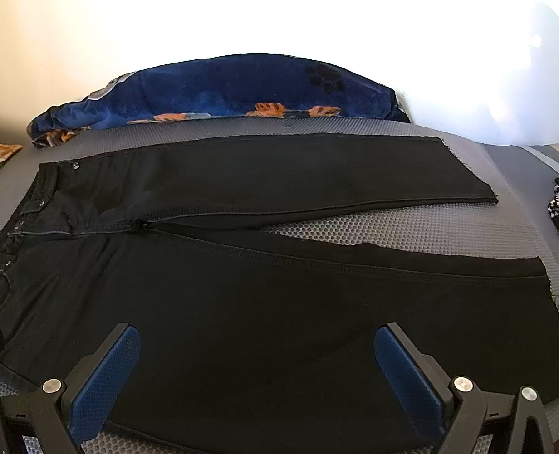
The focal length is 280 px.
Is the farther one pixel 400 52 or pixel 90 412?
pixel 400 52

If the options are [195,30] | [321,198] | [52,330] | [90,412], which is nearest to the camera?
[90,412]

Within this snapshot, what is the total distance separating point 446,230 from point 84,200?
477 millimetres

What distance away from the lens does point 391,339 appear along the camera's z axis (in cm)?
9.5

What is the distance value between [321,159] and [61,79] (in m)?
0.677

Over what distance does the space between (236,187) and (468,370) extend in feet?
1.081

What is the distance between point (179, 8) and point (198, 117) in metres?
0.247

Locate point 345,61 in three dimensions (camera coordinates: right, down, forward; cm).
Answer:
(13.7, -33.3, 48.0)

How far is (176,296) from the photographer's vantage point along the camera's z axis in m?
0.237

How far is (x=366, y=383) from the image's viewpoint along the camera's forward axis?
18.6 cm

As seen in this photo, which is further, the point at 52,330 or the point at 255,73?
the point at 255,73

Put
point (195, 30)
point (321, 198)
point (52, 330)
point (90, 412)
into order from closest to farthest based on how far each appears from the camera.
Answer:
1. point (90, 412)
2. point (52, 330)
3. point (321, 198)
4. point (195, 30)

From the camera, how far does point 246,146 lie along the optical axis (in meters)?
0.416

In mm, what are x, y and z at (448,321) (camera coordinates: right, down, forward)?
(164, 87, 222)

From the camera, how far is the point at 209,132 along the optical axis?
0.457 m

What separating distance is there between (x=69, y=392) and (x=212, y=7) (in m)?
0.598

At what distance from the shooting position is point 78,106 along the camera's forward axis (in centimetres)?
45.0

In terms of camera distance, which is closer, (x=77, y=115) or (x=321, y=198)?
(x=321, y=198)

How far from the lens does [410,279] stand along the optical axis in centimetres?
25.5

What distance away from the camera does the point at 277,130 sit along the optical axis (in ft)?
1.505

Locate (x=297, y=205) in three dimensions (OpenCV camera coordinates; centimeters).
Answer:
(2.1, -2.5, 32.5)

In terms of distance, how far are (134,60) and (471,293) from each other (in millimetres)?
716

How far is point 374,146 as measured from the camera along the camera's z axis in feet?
1.415
